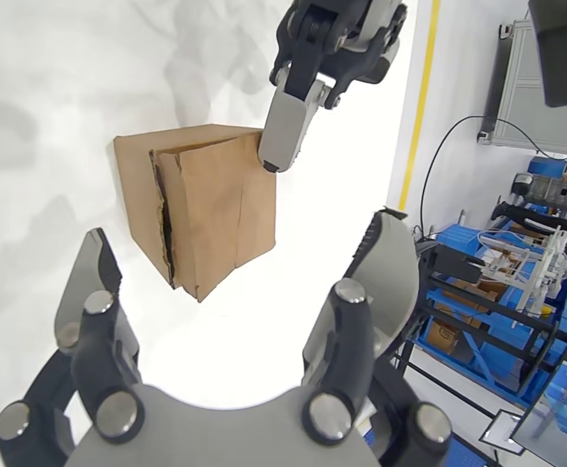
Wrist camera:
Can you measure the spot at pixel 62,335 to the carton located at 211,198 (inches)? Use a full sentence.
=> The 3D distance between the spot at pixel 62,335 and the carton located at 211,198 comes to 3.6 in.
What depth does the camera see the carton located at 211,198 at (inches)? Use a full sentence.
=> The carton located at 211,198 sits 5.9 in from the camera.
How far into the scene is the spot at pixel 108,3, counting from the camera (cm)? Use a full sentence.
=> The distance from the camera to the spot at pixel 108,3 is 15.1 cm.
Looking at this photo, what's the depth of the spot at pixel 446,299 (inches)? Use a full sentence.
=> The estimated depth of the spot at pixel 446,299 from the camera is 109.5 in.
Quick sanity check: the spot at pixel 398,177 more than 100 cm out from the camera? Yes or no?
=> Yes.
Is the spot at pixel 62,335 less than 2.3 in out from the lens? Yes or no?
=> No.
